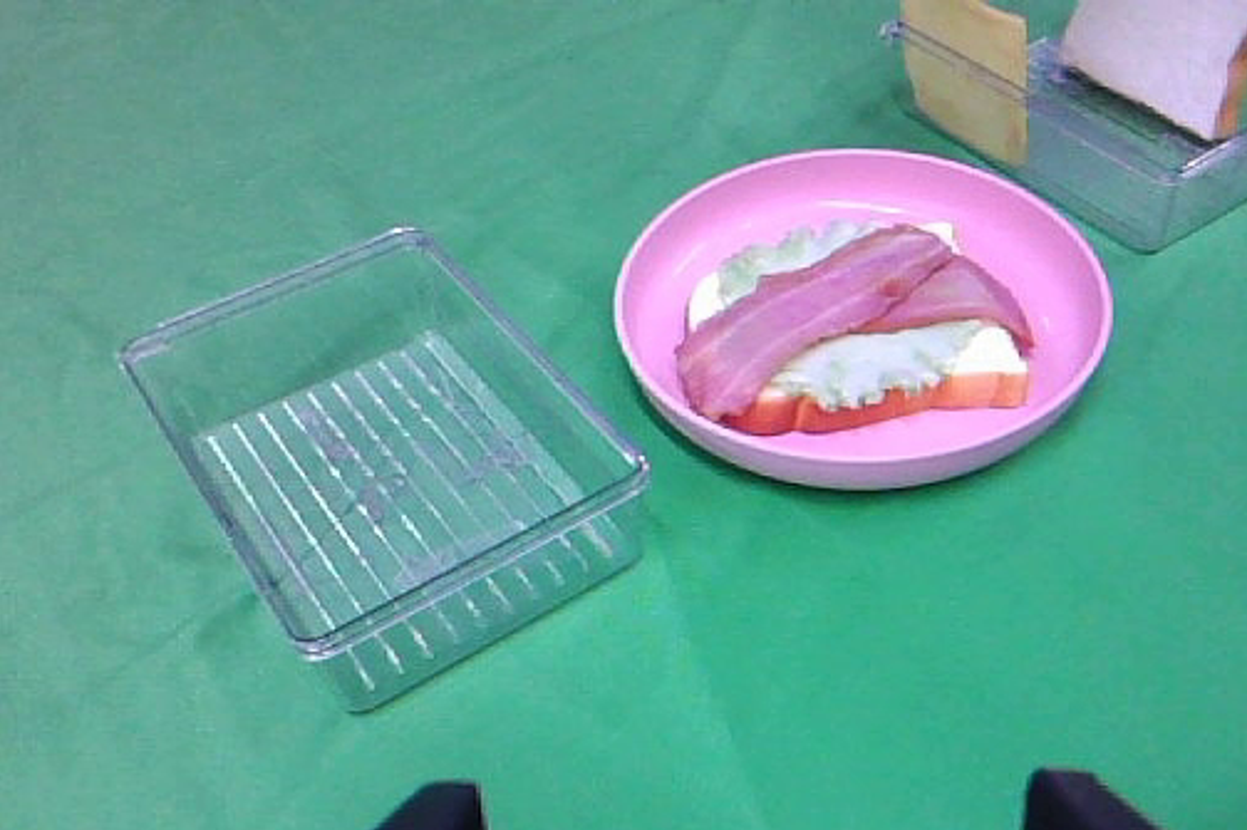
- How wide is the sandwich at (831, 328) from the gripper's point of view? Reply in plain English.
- The width across the sandwich at (831, 328) works out to 14 centimeters.
